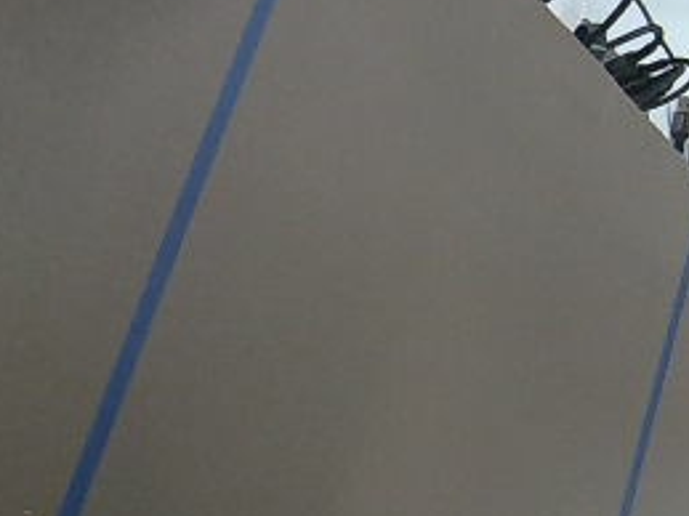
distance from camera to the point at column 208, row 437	21.1 inches.
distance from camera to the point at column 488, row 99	27.2 inches.
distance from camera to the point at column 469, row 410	26.5 inches.
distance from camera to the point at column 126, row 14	19.8 inches.
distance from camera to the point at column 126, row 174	19.8 inches.
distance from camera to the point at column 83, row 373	19.1 inches.
